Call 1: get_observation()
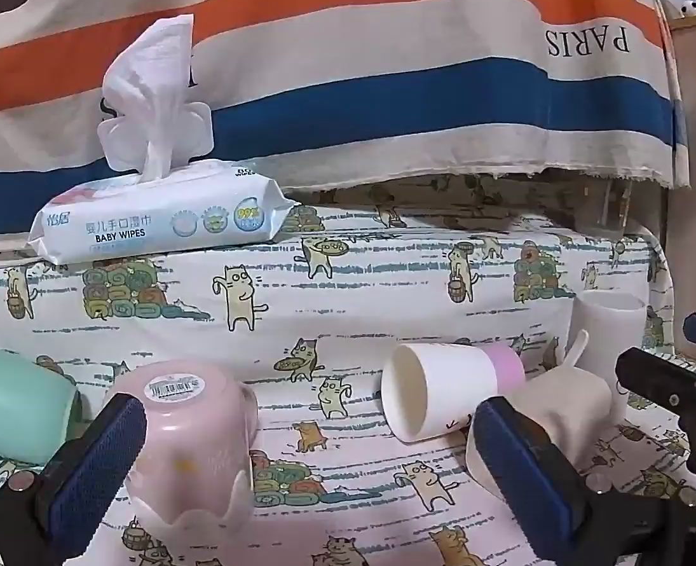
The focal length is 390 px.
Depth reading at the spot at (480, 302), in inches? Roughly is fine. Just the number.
14
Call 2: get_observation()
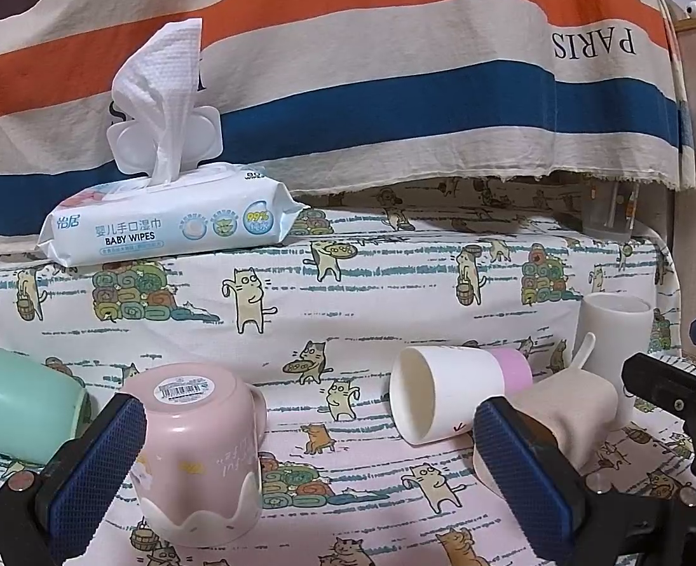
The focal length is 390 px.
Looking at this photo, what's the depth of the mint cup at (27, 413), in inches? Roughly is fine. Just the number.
8
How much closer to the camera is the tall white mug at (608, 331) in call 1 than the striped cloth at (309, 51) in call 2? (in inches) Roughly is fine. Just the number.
2
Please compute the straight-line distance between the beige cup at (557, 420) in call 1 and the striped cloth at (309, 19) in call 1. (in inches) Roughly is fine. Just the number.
15
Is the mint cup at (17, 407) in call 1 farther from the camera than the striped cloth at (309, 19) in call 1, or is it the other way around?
striped cloth
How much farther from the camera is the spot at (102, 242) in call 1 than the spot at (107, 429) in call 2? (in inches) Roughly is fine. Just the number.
7
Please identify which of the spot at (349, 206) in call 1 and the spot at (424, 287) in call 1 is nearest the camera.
spot at (424, 287) in call 1
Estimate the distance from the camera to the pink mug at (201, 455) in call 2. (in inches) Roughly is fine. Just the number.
7
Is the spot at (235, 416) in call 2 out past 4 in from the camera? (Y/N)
Y.
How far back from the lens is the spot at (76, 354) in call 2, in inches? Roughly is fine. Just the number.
11
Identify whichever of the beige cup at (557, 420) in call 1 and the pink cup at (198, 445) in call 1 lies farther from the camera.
beige cup
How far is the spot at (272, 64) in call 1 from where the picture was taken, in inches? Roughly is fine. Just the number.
13
